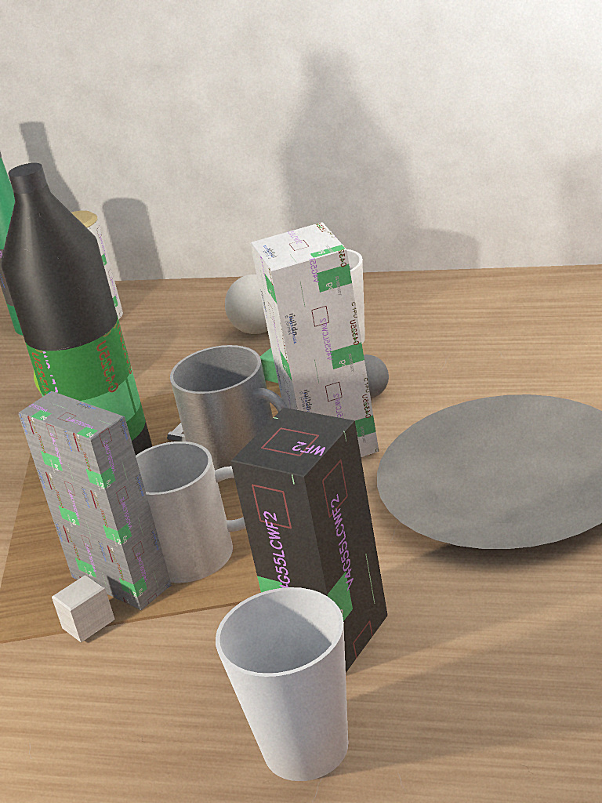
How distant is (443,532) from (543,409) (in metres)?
0.201

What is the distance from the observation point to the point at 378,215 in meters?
1.515

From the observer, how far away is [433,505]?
3.729 ft

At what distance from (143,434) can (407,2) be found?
1.753ft

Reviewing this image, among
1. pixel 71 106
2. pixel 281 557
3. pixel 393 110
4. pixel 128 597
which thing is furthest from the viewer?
pixel 71 106

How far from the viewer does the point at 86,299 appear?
1.157 meters

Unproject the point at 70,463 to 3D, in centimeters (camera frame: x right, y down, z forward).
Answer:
(-18.3, 5.0, 103.7)

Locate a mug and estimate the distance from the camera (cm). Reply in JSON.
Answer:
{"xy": [188, 508], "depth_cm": 107.3}

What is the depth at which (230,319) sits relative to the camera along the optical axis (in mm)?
1451

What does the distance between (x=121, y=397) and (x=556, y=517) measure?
1.357 ft

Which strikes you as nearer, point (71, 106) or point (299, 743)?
point (299, 743)

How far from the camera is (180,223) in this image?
62.48 inches

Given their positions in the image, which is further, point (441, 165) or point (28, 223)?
point (441, 165)

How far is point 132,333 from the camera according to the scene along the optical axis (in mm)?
1524

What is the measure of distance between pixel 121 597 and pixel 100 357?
0.741 ft

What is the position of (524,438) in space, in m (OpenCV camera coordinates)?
(0.207, 0.034, 1.205)

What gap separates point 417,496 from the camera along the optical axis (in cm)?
114.6

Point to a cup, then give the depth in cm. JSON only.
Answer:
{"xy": [296, 699], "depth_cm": 85.2}

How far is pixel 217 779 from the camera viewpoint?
92.0 cm
